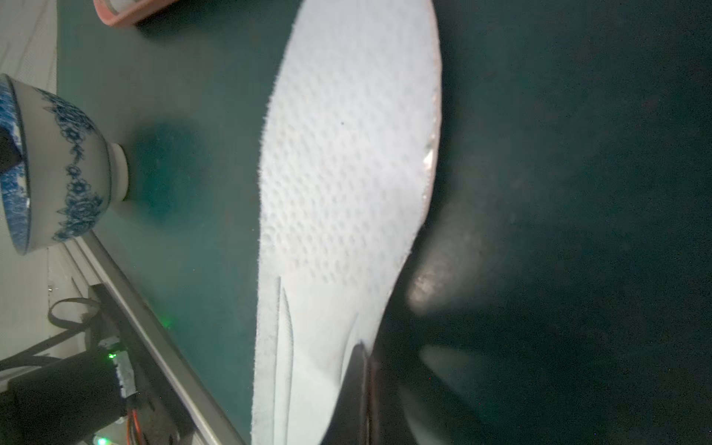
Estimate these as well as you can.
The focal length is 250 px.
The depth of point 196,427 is 0.181 meters.
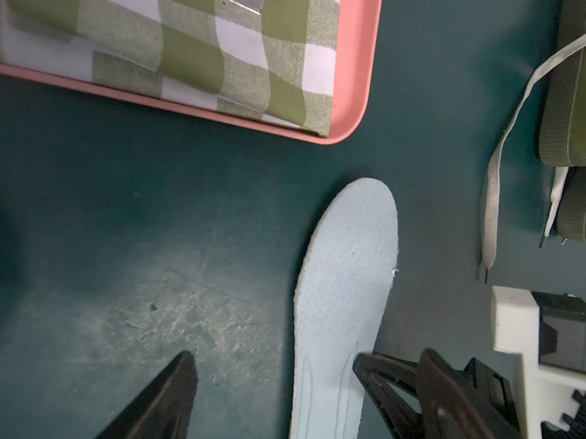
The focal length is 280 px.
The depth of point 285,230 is 0.184 meters.
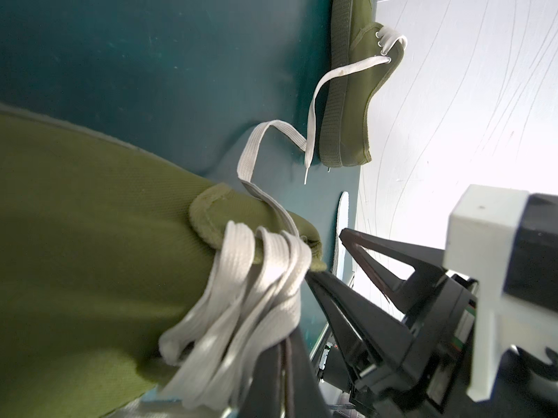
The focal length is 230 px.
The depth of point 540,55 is 0.466 meters.
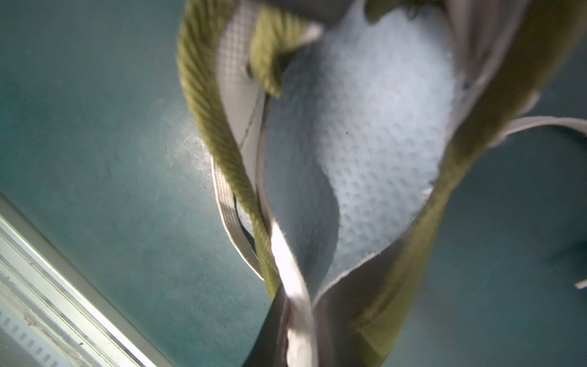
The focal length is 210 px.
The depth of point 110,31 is 0.139 meters.
